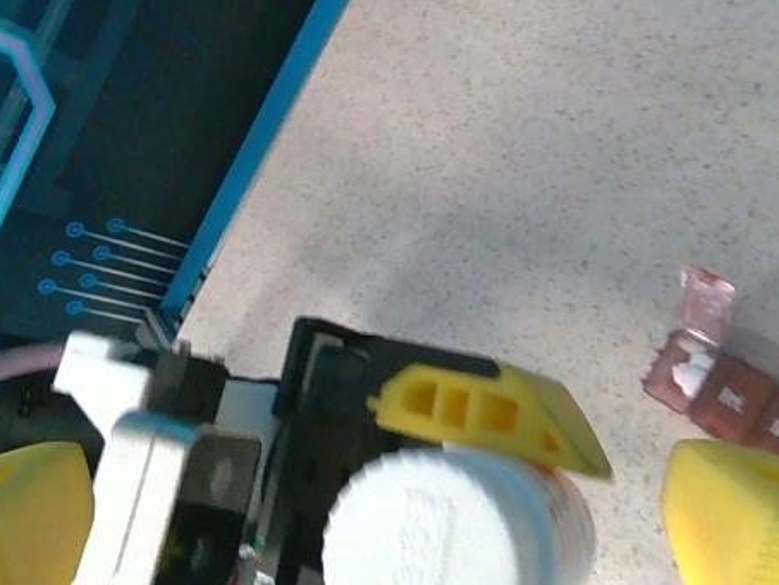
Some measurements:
> Operator question: is the compartment strip seen at (759,400) on the right of the gripper?
[A] Yes
[B] No
A
> Forward distance along the gripper's axis, fingertips to the compartment strip seen at (759,400)?
[A] 9.4 centimetres
[B] 18.0 centimetres
B
